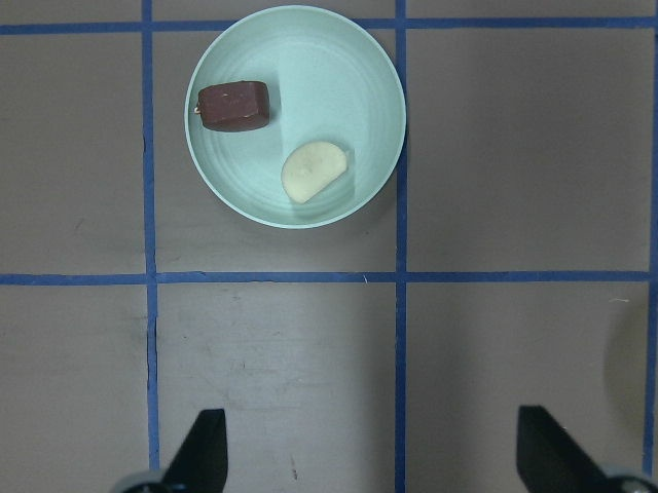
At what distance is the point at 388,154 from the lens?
1.369 feet

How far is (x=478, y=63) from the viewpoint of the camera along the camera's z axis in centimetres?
41.7

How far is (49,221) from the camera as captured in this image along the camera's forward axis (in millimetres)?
430

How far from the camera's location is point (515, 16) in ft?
1.361

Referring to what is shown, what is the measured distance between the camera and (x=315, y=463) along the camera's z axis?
0.437 meters

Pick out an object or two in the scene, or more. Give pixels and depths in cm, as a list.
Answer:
- pale green plate (339, 72): 41.6 cm
- white bun (314, 171): 42.0 cm
- brown block (233, 106): 37.9 cm

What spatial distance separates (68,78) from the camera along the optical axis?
42.3 centimetres

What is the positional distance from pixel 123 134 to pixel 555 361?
0.439 m

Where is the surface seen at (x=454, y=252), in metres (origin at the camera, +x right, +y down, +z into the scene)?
(0.109, 0.006, 0.426)

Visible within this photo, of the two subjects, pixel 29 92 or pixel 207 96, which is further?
pixel 29 92

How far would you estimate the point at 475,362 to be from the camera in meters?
0.431

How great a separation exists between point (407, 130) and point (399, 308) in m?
0.159

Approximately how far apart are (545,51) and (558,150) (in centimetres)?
8.7

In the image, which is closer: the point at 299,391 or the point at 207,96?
the point at 207,96

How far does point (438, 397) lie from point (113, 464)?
0.307 metres

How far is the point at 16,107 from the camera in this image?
1.396 ft

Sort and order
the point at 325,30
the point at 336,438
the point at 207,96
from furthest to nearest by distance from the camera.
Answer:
1. the point at 336,438
2. the point at 325,30
3. the point at 207,96

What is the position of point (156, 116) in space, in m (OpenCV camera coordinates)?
(-0.158, -0.115, 0.424)
